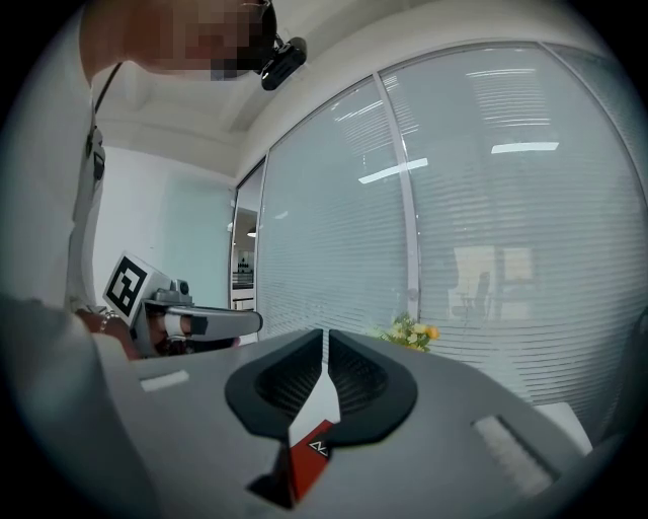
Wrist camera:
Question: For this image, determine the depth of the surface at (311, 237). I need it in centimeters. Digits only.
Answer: 78.1

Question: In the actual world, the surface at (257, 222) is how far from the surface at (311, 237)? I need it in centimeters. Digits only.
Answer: 73.2

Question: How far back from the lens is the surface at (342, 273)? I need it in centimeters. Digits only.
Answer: 63.5

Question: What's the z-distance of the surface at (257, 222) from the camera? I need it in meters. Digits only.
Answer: 1.255

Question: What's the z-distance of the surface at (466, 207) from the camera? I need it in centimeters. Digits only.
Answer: 35.9

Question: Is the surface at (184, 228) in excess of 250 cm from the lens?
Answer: no

